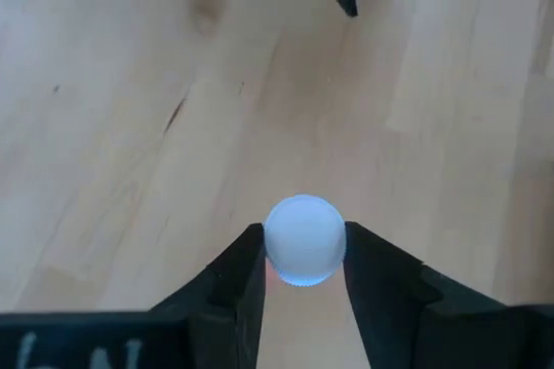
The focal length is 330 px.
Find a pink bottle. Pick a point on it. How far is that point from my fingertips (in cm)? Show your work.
Where the fingertips would meet: pixel (309, 239), depth ≈ 10.9 cm
Pink bottle: pixel (304, 243), depth ≈ 9.4 cm
Ahead = object depth - fingertip depth = 9.4 - 10.9 = -1.5 cm
Right of the fingertips ≈ -0.3 cm
Down from the fingertips ≈ -0.2 cm
Total distance = sqrt(ahead^2 + right^2 + down^2) = sqrt((-1.5)^2 + (-0.3)^2 + (-0.2)^2) = 1.5 cm
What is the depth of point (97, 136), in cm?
22.7
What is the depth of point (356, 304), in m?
0.095
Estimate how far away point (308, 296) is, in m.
0.205
